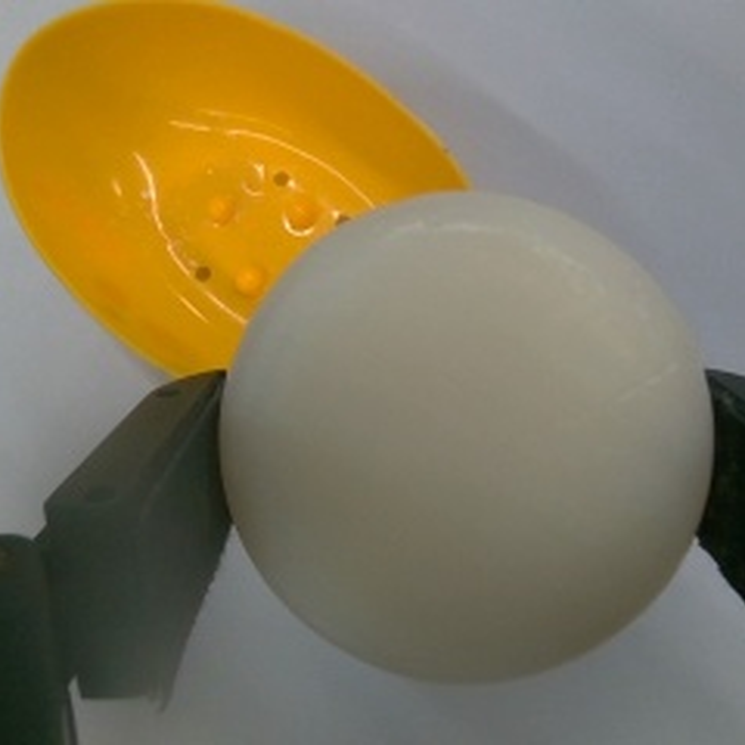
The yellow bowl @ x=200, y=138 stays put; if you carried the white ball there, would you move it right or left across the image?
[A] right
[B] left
[B]
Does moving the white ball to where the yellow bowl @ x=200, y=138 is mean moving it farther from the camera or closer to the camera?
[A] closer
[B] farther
[B]
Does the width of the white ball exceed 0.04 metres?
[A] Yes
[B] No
[A]
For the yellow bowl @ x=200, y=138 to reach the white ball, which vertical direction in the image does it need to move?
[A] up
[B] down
[B]
